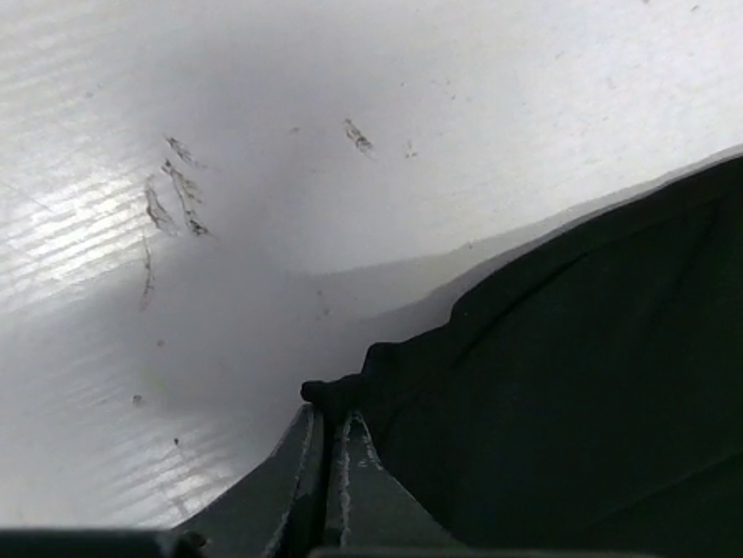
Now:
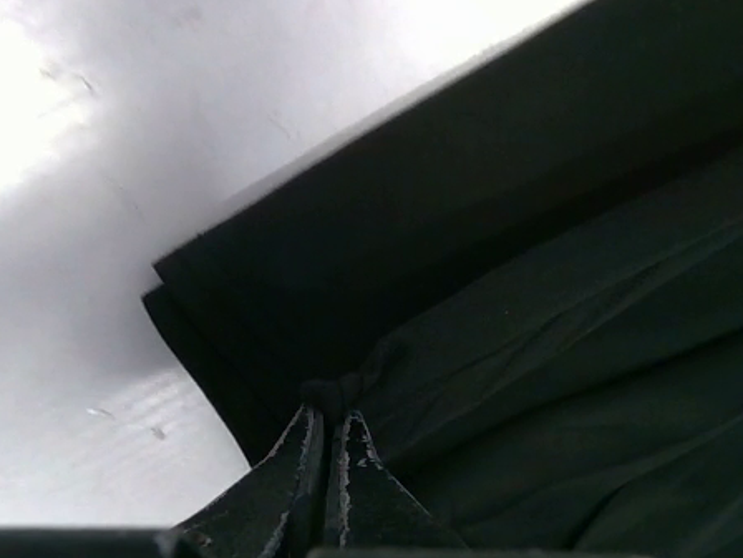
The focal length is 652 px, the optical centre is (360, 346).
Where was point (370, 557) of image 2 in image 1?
on the gripper
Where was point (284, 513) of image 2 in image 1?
on the gripper
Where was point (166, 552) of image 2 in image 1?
on the gripper
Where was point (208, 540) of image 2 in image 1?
on the gripper
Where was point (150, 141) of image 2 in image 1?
out of view
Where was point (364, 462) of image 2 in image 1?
on the gripper
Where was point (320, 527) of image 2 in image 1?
on the gripper
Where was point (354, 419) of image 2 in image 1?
on the gripper
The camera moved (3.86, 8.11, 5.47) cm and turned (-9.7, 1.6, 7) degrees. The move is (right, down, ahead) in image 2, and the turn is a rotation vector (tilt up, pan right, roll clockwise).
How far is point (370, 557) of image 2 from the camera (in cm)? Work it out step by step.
Match in image 1: it moves with the camera, so can't triangulate
Depth by eye ≈ 3.4 cm
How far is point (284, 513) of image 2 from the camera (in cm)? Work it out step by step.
Match in image 1: it moves with the camera, so can't triangulate
Depth by eye ≈ 8.6 cm
